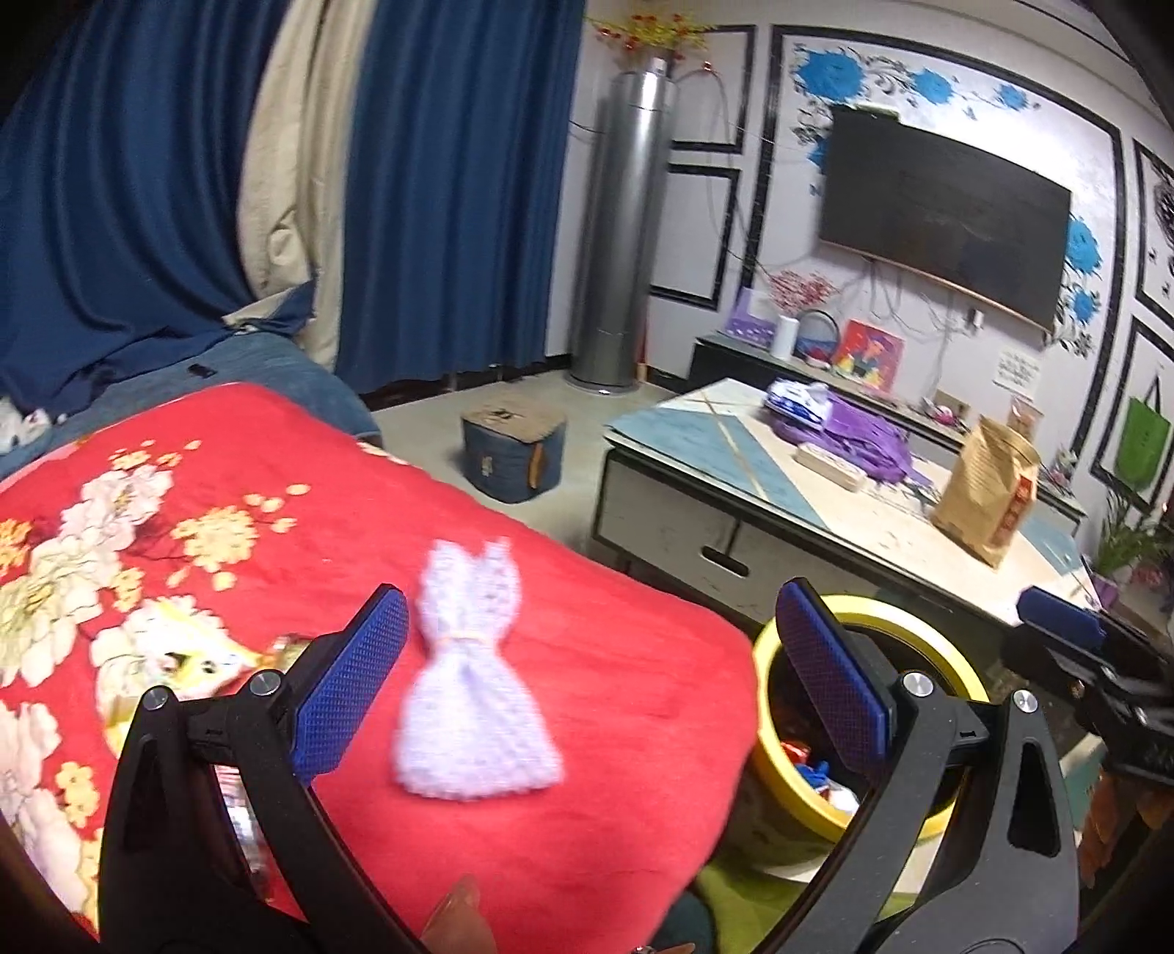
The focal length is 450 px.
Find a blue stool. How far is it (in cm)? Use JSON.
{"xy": [513, 456], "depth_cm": 131.5}
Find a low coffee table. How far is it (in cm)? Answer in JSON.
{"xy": [704, 448], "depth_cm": 89.4}
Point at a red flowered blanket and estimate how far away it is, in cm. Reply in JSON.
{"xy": [602, 734], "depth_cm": 19.2}
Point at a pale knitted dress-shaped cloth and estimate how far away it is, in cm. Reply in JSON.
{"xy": [478, 682], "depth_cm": 18.0}
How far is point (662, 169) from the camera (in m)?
1.976
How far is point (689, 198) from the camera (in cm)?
209.5
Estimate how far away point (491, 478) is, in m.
1.370
